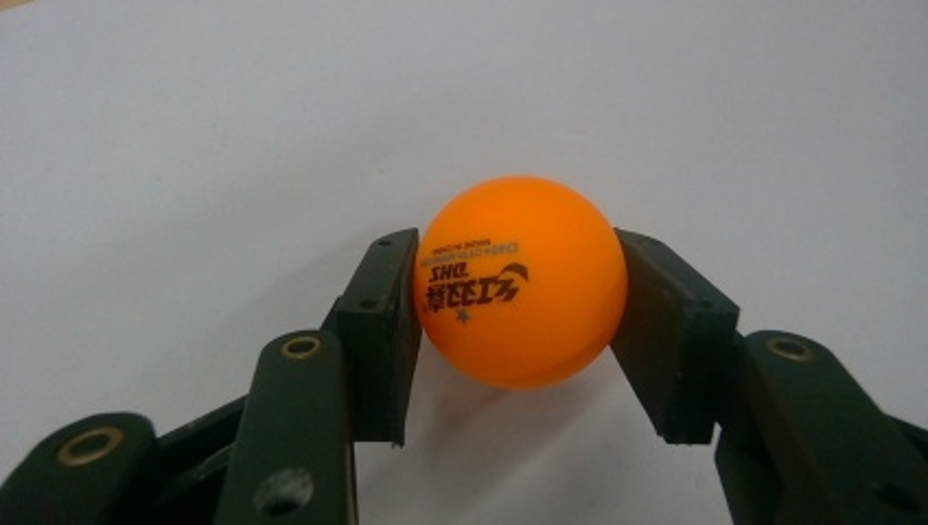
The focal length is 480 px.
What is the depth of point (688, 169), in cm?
15.3
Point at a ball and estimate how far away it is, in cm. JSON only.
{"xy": [519, 276], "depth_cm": 7.9}
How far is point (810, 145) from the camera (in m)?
0.162
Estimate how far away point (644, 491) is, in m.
0.107
